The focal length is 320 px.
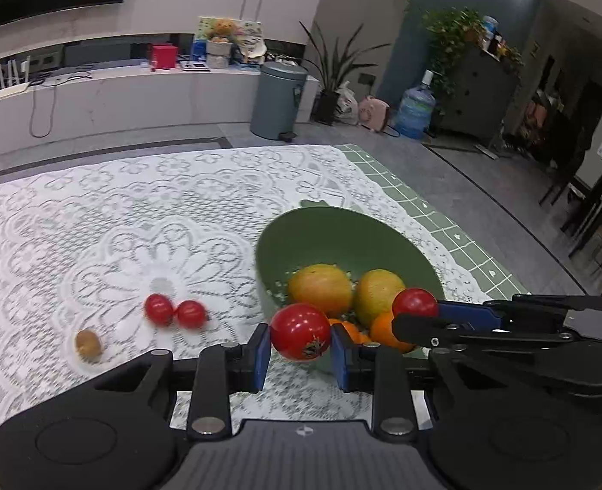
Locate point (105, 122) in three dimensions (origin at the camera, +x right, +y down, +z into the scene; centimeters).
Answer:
(-101.3, -64.1, 135.5)

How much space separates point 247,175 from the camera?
549 millimetres

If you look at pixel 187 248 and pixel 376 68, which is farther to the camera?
pixel 376 68

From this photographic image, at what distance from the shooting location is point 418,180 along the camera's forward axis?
70.72 inches

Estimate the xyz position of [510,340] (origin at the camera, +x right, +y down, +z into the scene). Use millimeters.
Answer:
(95, 43, 118)

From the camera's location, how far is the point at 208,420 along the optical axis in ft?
0.20

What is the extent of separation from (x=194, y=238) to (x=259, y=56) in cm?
170.6

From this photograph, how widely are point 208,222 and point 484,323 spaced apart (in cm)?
36.5

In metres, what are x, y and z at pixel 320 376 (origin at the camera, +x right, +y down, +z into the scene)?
(0.019, 0.128, 0.294)

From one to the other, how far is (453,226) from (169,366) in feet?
2.03

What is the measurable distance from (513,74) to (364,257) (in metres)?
3.56

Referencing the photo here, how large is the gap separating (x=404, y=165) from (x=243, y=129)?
3.324ft

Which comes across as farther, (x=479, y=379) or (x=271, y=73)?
(x=271, y=73)

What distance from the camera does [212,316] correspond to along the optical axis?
0.32 meters

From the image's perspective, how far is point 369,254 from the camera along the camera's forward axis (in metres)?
0.39

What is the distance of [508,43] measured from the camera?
2.49 metres

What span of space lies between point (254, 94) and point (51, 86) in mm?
1139

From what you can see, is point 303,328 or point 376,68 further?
point 376,68

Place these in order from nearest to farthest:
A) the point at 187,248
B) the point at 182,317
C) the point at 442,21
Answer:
the point at 182,317 < the point at 187,248 < the point at 442,21

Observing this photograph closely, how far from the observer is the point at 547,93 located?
11.352 feet

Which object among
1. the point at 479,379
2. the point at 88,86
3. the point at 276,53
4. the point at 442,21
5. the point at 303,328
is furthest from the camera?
the point at 442,21

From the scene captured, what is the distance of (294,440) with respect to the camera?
56mm

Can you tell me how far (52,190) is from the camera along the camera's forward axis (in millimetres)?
402
